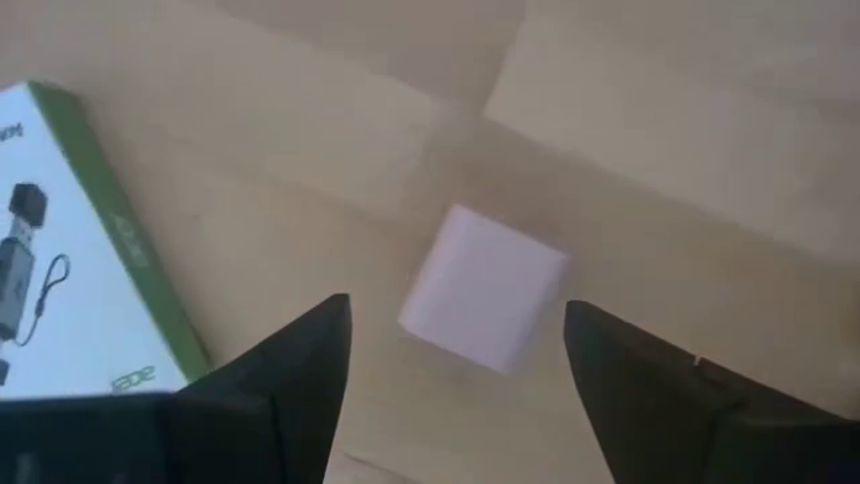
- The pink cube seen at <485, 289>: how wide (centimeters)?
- Roughly 3.9 centimeters.
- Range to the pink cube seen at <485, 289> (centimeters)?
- 13.1 centimeters or so.
